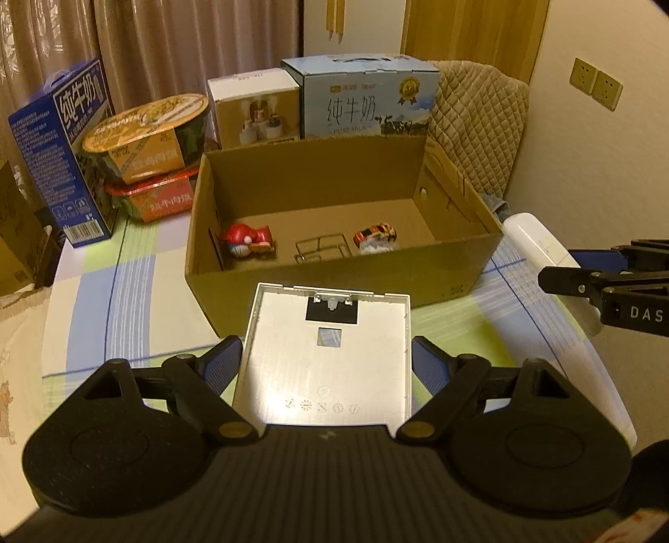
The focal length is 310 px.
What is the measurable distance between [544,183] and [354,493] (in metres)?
1.077

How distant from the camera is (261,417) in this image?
135 mm

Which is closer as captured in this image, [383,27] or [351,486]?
[351,486]

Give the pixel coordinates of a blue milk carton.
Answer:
(63, 145)

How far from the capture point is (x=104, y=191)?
0.436 m

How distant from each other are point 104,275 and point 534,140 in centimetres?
117.0

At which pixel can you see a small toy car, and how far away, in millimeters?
(374, 235), 447 millimeters

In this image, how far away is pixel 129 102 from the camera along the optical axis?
1.013 metres

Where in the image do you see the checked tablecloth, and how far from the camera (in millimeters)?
(105, 300), 376 millimeters

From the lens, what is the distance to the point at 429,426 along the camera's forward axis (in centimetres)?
6.1

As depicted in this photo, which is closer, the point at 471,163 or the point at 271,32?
the point at 471,163

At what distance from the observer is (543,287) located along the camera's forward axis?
0.177 meters

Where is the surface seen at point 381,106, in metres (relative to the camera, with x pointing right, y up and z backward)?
(0.096, 0.280, -0.496)

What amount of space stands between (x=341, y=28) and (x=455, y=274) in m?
0.870

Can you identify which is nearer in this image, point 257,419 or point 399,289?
point 257,419

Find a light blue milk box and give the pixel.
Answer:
(364,100)

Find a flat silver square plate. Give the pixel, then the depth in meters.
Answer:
(330, 355), 0.154 meters

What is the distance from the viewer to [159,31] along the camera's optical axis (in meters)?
0.898

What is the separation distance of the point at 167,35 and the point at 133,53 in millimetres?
170

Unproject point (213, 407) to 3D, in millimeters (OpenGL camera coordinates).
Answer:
(-28, -35, -68)

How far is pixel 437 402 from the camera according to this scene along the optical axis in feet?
0.231

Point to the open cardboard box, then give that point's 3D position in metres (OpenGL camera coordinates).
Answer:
[335,279], at (0.008, -0.014, -0.300)

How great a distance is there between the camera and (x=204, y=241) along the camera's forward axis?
0.328 m
